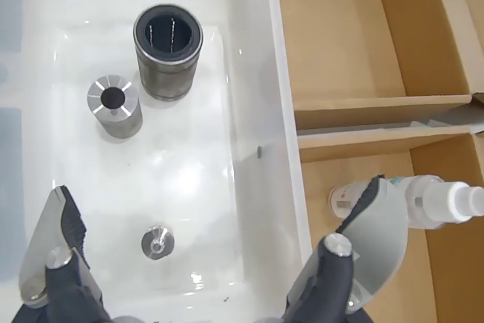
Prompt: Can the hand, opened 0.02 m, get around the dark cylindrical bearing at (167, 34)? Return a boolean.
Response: False

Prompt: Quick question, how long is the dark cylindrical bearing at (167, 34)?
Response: Approx. 0.078 m.

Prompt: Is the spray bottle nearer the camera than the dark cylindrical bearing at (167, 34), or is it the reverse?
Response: The spray bottle.

